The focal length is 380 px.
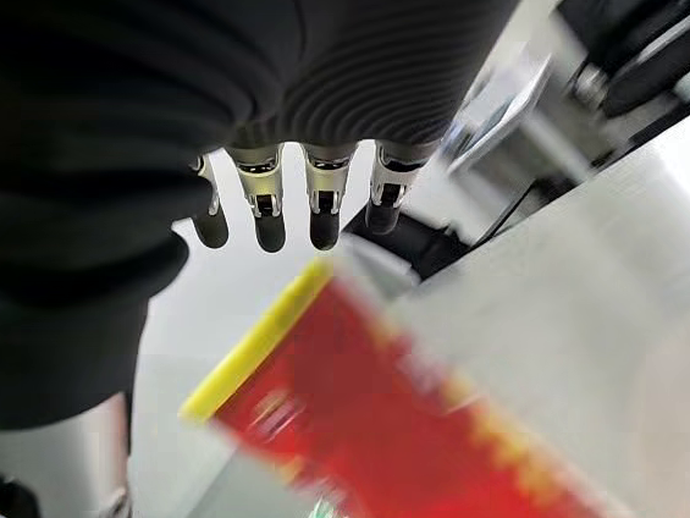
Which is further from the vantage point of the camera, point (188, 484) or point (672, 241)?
point (188, 484)

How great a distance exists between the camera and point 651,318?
0.294 metres

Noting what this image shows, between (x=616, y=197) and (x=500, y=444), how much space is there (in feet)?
1.386

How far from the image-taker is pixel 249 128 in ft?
0.265

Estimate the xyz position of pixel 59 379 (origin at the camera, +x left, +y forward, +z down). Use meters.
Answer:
(0.042, 0.054, 0.018)

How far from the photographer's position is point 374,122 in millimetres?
84

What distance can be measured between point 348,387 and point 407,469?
1.16 inches

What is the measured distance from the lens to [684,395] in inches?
9.30

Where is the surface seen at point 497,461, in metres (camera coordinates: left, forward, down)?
(-0.046, 0.118, 0.061)

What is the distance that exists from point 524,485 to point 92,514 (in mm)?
116

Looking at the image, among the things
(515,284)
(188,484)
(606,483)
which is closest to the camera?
(606,483)

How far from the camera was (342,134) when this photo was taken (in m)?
0.085

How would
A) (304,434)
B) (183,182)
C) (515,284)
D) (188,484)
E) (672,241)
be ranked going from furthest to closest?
(188,484)
(515,284)
(672,241)
(304,434)
(183,182)

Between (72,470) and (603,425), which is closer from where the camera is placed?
(72,470)

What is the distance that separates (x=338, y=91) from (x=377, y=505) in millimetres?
109

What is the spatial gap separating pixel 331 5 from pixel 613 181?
52.3cm

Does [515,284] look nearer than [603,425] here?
No

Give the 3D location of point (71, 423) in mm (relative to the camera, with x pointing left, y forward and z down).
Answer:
(44, 57, 26)

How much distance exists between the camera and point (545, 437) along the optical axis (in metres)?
0.287

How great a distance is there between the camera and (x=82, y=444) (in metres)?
0.060

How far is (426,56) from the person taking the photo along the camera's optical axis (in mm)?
67

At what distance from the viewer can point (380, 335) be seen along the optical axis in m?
0.116
